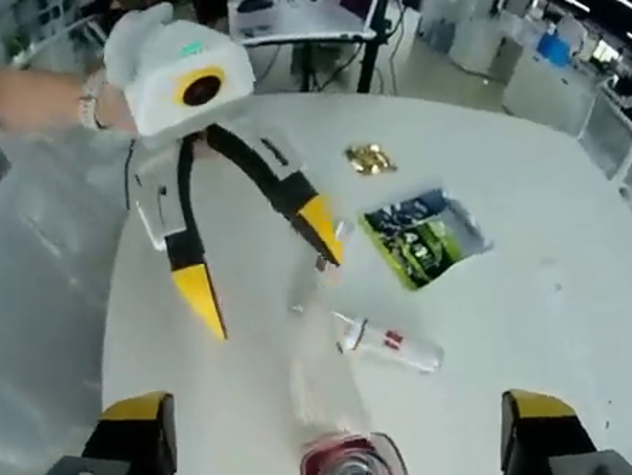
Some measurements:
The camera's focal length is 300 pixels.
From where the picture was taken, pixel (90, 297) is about 28.3 cm away.
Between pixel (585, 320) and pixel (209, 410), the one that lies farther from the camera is pixel (585, 320).
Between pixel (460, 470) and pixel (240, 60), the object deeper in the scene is pixel (460, 470).
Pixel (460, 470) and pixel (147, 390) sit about 31.2 cm from each other.
